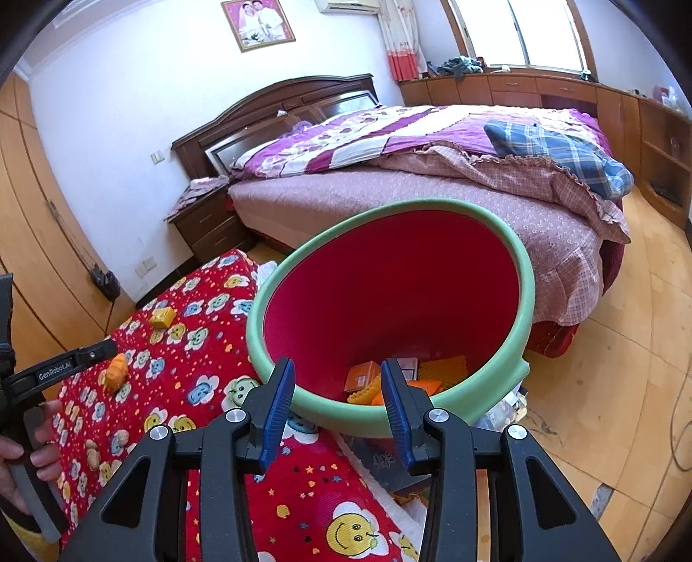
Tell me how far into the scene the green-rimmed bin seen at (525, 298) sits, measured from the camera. about 5.8 in
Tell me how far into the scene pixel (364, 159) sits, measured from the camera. about 33.8 in
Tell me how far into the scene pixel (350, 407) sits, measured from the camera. about 5.6 in
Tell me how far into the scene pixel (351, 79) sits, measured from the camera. about 80.3 in
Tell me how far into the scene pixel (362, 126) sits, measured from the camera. about 60.9 in
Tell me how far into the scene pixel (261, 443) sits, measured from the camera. about 2.7 in
